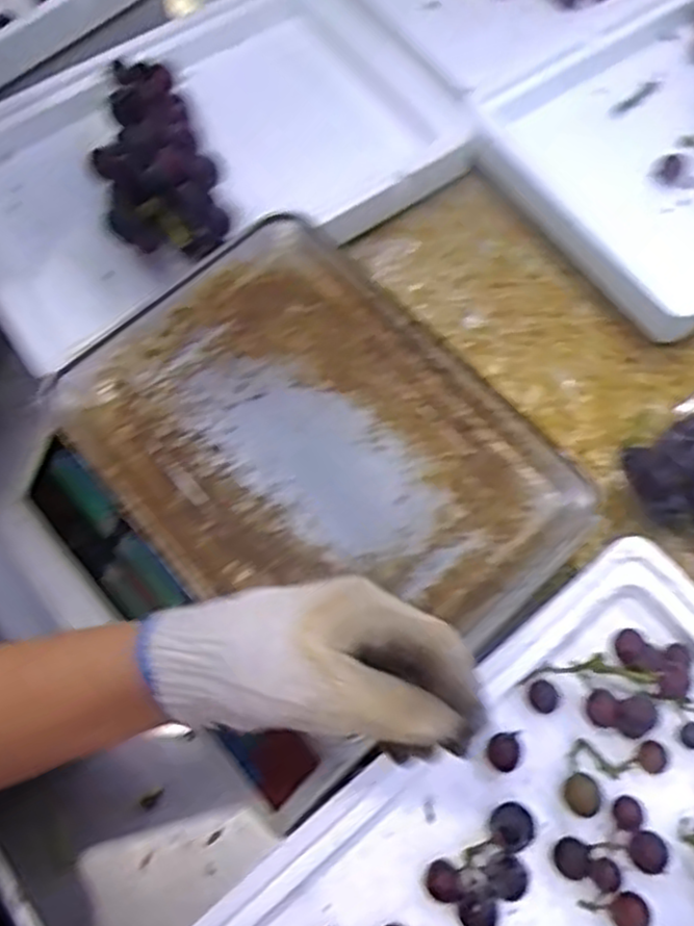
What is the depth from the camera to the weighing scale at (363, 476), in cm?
56.3
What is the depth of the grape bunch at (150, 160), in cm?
68.7
